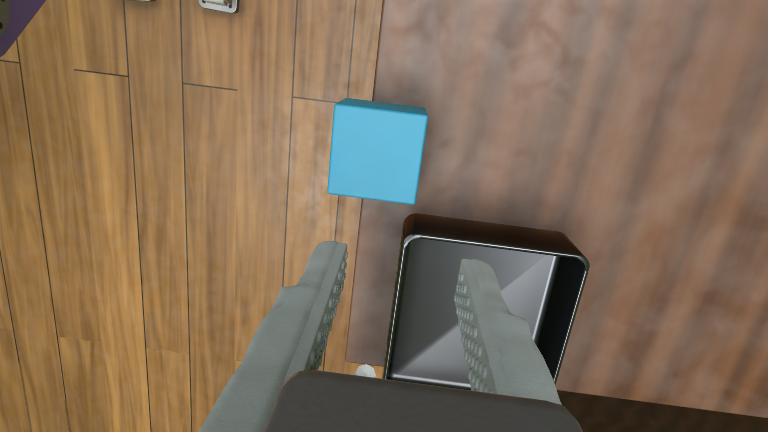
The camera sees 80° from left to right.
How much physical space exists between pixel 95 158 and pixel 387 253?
3.521ft

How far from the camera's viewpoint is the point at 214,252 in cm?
120.8

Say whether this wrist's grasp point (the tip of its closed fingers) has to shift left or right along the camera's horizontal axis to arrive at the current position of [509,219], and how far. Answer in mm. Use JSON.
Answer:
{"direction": "right", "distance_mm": 92}

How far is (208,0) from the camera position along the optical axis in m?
0.968

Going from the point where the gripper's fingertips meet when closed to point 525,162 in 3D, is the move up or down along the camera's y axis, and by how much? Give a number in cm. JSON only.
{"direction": "up", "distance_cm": 6.0}

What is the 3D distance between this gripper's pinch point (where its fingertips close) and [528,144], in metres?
0.211

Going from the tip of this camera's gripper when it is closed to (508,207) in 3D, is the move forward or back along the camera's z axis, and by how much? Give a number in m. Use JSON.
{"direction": "forward", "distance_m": 0.187}

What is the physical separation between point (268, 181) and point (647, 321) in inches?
36.56

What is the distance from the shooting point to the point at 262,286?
1.233 meters

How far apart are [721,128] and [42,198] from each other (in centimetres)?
142.0

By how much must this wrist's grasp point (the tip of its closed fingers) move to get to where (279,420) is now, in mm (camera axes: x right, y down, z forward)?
(-16, -2, -126)

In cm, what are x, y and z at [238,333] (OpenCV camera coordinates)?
(-41.0, 33.1, 128.6)

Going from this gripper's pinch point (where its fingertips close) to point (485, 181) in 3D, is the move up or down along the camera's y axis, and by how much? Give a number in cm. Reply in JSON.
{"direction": "up", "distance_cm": 4.7}

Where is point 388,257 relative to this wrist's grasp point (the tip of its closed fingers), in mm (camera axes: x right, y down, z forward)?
(-3, 14, 206)

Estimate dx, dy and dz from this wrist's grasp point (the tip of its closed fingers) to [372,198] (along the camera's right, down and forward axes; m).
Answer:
(-0.014, -0.032, 0.137)

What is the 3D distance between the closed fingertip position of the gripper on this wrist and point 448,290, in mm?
218

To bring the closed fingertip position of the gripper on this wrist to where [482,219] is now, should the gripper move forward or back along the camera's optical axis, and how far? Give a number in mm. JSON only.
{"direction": "forward", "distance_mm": 191}

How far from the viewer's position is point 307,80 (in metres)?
1.054

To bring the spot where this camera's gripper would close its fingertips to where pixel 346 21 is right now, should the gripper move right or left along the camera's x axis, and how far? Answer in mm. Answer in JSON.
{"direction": "left", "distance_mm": 90}

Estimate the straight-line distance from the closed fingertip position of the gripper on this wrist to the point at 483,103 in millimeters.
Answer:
203
